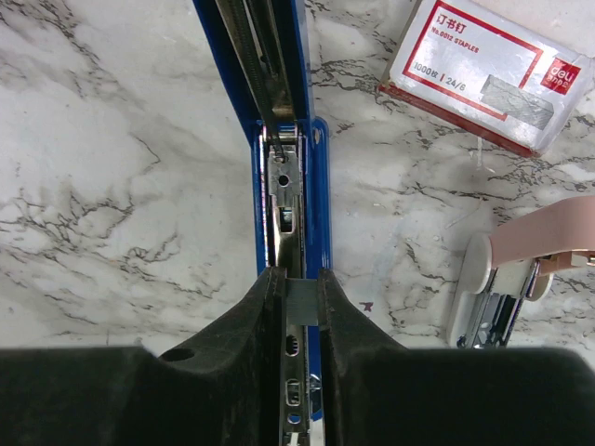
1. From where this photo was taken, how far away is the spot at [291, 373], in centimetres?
About 14.5 cm from the camera.
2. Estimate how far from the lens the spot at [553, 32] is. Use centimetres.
It's roughly 15.0 cm from the lens.
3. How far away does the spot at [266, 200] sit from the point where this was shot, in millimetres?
Roughly 148 mm.
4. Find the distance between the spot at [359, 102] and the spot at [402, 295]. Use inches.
Straight line: 3.6 in.
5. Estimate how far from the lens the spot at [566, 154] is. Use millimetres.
Approximately 162 mm.
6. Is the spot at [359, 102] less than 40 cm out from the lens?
yes
